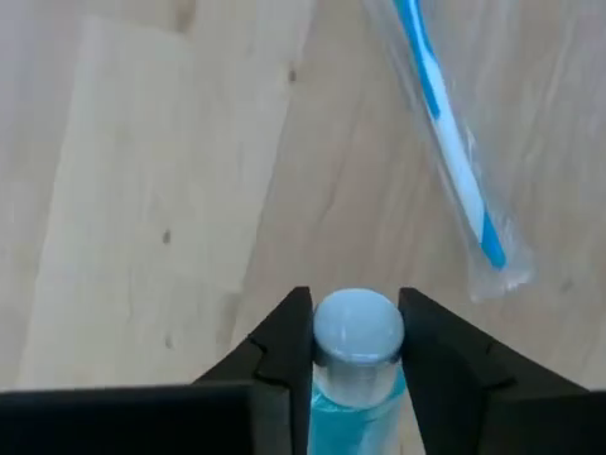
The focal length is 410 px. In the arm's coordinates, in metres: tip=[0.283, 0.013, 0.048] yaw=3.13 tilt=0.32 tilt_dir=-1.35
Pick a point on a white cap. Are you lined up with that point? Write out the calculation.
White cap: pixel (357, 316)
Where the gripper would land: (357, 302)
Gap right in the picture ~ 0.000 m
Gap up in the picture ~ 0.000 m
Picture right, in the arm's axes = (cos(yaw), sin(yaw)) = (cos(3.13), sin(3.13)) = (-1.000, 0.012)
Picture up, in the arm's axes = (-sin(yaw), cos(yaw)) = (-0.012, -1.000)
Move = gap right * picture right + gap up * picture up = 0.000 * (-1.000, 0.012) + 0.000 * (-0.012, -1.000) = (0.000, 0.000) m
New position = tip + move = (0.283, 0.013) + (0.000, 0.000) = (0.283, 0.013) m
Distance to move = sqrt(0.000**2 + 0.000**2) = 0.000 m
Lined up (within 0.02 m)? 0.000 < 0.02, so yes
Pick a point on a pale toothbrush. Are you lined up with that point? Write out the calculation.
Pale toothbrush: pixel (433, 86)
Where the gripper would land: (357, 302)
Gap right in the picture ~ 0.029 m
Gap up in the picture ~ 0.072 m
Picture right, in the arm's axes = (cos(yaw), sin(yaw)) = (cos(3.13), sin(3.13)) = (-1.000, 0.012)
Picture up, in the arm's axes = (-sin(yaw), cos(yaw)) = (-0.012, -1.000)
Move = gap right * picture right + gap up * picture up = 0.029 * (-1.000, 0.012) + 0.072 * (-0.012, -1.000) = (-0.030, -0.072) m
New position = tip + move = (0.283, 0.013) + (-0.030, -0.072) = (0.253, -0.059) m
Distance to move = sqrt((-0.030)**2 + (-0.072)**2) = 0.078 m
Lined up (within 0.02 m)? 0.078 >= 0.02, so no
